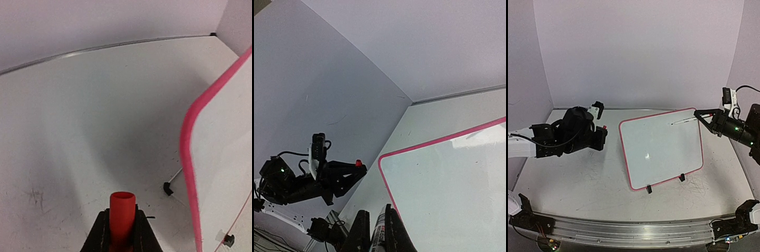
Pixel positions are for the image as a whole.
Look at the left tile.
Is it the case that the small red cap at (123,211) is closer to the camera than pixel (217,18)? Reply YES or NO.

YES.

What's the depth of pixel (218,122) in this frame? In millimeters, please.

130 mm.

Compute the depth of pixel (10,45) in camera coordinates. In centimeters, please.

43.7 cm.

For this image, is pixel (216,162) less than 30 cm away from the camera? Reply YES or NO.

YES.

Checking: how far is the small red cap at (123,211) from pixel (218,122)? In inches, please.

3.8 in.

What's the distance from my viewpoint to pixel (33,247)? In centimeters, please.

24.7 cm.

